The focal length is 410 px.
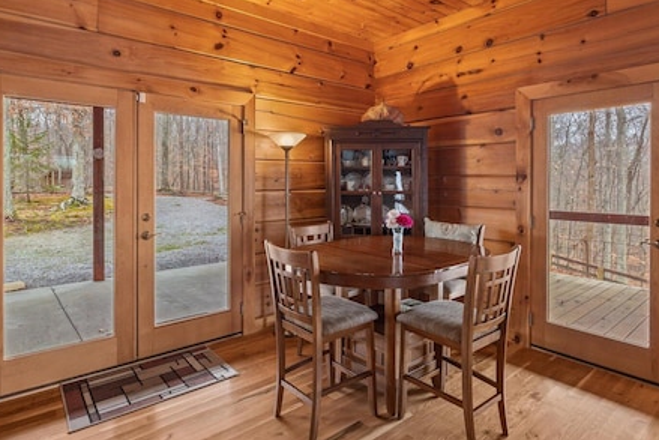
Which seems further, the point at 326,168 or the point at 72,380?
the point at 326,168

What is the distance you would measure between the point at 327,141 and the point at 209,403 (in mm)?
2302

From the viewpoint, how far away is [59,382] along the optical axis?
2726 millimetres

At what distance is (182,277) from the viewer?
10.8 feet

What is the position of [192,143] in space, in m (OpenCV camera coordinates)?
(-1.10, -0.62, 3.23)

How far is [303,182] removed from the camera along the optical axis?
3.97 metres

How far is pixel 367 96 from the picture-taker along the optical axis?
14.4ft

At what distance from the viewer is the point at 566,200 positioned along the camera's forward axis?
313cm

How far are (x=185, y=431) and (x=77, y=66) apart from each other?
7.81ft

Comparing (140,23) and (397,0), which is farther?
(397,0)

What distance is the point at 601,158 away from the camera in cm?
296

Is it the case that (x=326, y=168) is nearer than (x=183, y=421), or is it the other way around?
(x=183, y=421)

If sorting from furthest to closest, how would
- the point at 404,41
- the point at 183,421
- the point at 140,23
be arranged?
the point at 404,41 → the point at 140,23 → the point at 183,421

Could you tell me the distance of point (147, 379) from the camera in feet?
9.26

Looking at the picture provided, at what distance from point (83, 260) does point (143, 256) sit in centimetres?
39

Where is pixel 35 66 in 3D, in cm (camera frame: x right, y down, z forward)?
(-187, -97, 248)

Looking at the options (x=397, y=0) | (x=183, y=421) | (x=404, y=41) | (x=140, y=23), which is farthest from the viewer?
(x=404, y=41)

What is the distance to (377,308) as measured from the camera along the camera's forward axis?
303 cm

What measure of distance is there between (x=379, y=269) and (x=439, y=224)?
1.41m

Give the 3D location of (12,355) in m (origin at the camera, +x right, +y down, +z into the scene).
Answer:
(-1.98, 0.84, 2.57)

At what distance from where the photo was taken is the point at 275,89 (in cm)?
366

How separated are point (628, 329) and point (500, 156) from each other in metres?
1.50

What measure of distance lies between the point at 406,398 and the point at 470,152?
2.18m
